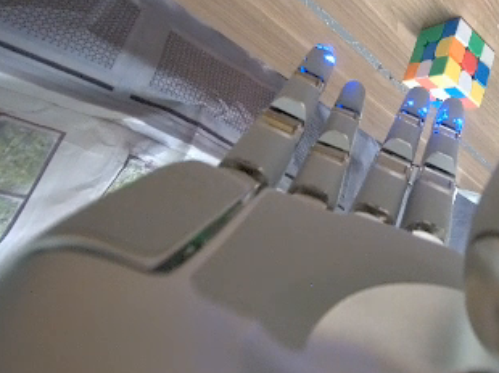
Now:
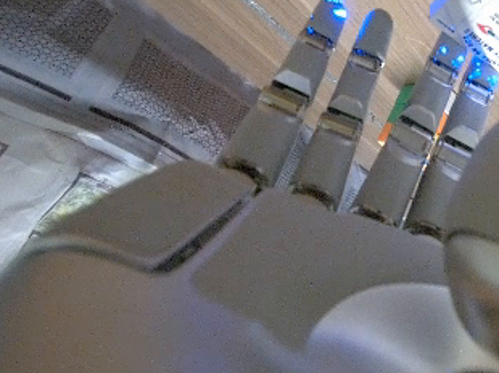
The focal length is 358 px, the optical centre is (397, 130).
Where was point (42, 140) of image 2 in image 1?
[94, 127]
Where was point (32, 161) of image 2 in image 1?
[88, 146]
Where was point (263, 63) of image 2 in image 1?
[285, 41]
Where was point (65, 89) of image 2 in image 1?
[107, 80]
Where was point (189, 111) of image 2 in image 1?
[218, 94]
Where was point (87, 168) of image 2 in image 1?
[135, 150]
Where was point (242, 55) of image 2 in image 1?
[262, 35]
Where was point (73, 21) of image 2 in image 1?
[107, 17]
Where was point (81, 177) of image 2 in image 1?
[130, 159]
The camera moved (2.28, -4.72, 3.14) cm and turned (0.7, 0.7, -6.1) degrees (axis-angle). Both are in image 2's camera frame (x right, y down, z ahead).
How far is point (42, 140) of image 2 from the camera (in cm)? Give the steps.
Match in image 1: (94, 127)
Lens distortion: small
Corrected for the turn = (94, 127) rotated by (-0.7, -0.7, 6.1) degrees = (88, 99)
Parallax in x = 88 - 42 = 46 px
Pixels from centre = 88 - 397 = -309 px
Depth = (focal length * move right - pixels from centre * move ahead) / parallax = (358 * 2.28 - (-309) * 3.14) / 46 = (816.24 - (-970.26)) / 46 = 1786.5 / 46 = 38.8 cm
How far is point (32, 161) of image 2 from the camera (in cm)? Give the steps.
Match in image 1: (88, 146)
Lens distortion: small
Corrected for the turn = (88, 146) rotated by (-0.7, -0.7, 6.1) degrees = (80, 117)
Parallax in x = 80 - 32 = 48 px
Pixels from centre = 80 - 397 = -317 px
Depth = (focal length * move right - pixels from centre * move ahead) / parallax = (358 * 2.28 - (-317) * 3.14) / 48 = (816.24 - (-995.38)) / 48 = 1811.62 / 48 = 37.7 cm
